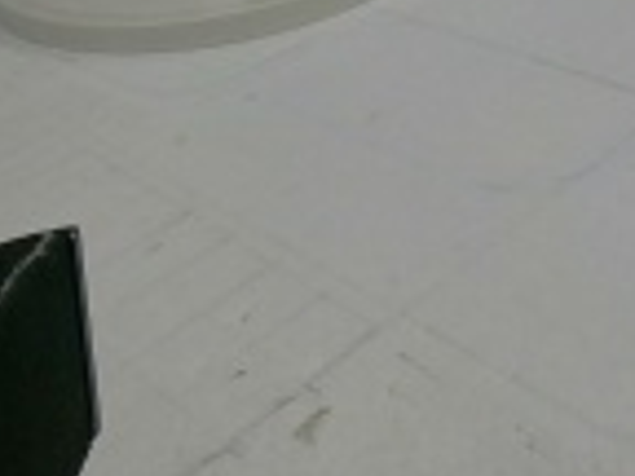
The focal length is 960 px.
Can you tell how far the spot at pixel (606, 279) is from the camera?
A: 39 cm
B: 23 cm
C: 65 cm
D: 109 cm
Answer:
B
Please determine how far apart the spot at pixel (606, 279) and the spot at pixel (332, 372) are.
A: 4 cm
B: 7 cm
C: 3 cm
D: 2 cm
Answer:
B
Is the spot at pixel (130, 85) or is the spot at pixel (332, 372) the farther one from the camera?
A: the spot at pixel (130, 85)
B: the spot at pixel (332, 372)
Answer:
A
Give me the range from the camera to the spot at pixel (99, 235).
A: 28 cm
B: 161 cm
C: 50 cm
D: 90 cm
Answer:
A
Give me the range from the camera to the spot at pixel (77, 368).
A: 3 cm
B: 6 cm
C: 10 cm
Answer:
C
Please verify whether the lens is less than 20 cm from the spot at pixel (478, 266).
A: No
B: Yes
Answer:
A
